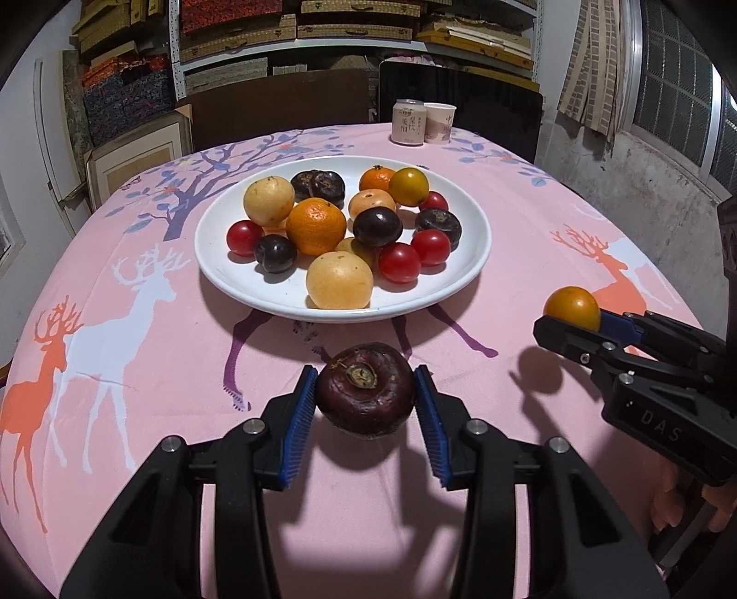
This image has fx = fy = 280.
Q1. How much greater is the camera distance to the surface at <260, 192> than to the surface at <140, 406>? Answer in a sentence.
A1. The surface at <260, 192> is farther from the camera than the surface at <140, 406> by 56 millimetres.

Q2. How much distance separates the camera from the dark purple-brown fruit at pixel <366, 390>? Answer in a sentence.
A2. Relative to the camera, the dark purple-brown fruit at pixel <366, 390> sits at a depth of 108 millimetres.

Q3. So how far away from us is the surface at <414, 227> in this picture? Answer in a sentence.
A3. The surface at <414, 227> lies at roughly 259 millimetres from the camera.

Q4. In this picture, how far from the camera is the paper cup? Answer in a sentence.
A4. Measured from the camera, the paper cup is 463 millimetres away.

